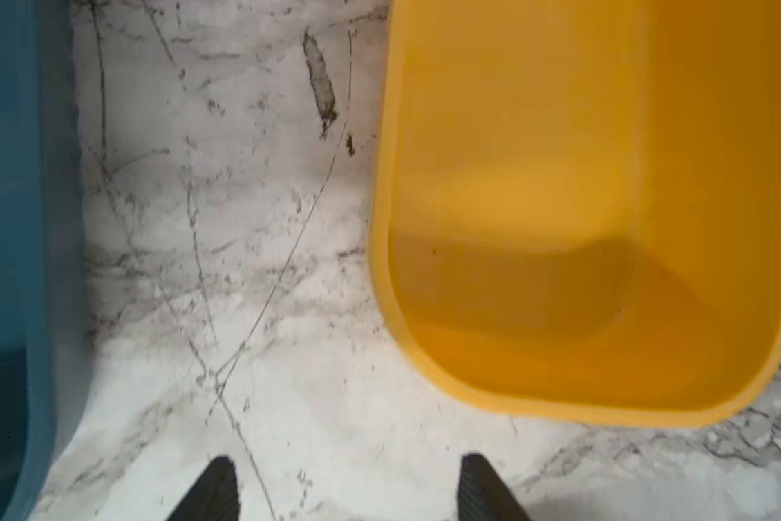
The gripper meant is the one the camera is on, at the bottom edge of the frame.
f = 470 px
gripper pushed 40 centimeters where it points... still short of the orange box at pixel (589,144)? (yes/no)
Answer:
No.
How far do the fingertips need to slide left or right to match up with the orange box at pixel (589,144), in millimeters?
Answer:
It comes to 117 millimeters right.
